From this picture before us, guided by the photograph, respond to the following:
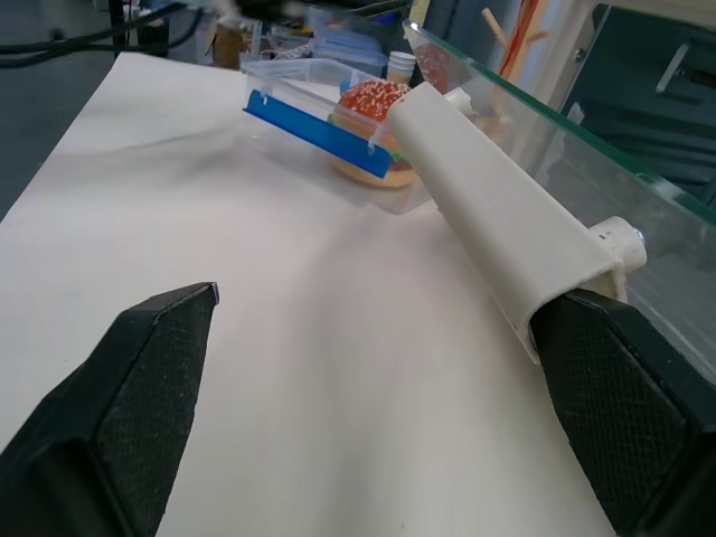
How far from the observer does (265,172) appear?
37.7 centimetres

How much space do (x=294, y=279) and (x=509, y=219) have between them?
0.191 metres

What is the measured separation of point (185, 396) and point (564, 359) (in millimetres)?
70

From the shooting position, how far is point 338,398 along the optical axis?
213mm

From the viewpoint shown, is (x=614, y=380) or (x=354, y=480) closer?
(x=614, y=380)

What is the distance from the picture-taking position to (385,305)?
27.7 cm

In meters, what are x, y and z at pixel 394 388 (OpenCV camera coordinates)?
(0.022, 0.062, 0.224)

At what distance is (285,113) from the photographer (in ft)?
1.155

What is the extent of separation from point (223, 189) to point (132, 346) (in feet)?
0.953

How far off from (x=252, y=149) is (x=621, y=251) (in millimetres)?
359

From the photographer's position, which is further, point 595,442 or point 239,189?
point 239,189

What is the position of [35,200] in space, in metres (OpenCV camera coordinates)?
(-0.199, -0.041, 0.274)

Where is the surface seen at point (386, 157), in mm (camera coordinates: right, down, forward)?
(26, -81, 327)

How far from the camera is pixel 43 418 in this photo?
0.056 metres

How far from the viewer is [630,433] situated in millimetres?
63

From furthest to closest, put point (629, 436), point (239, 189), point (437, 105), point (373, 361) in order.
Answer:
point (239, 189) > point (373, 361) > point (437, 105) > point (629, 436)

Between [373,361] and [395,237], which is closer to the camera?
[373,361]

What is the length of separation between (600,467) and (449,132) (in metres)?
0.108

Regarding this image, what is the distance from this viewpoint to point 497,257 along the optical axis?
9.8 cm

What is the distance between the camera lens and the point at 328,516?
168 millimetres

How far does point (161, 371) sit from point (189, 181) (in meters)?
0.291

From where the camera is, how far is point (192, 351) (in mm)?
86

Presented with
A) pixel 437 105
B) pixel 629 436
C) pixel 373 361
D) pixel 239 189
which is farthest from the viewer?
pixel 239 189
